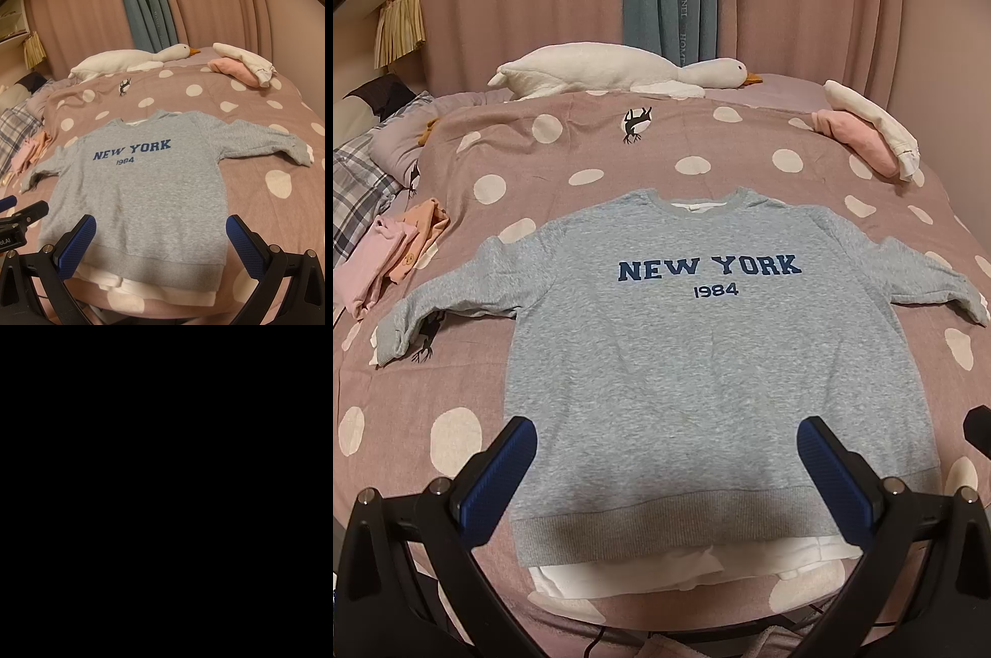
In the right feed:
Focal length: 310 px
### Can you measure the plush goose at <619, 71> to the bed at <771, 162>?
Just about 457 millimeters.

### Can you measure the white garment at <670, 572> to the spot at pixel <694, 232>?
Just about 377 millimeters.

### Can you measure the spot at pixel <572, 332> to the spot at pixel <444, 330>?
Just about 181 millimeters.

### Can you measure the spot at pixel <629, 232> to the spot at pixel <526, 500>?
Just about 338 millimeters.

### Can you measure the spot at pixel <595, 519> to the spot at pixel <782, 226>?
Just about 417 millimeters.

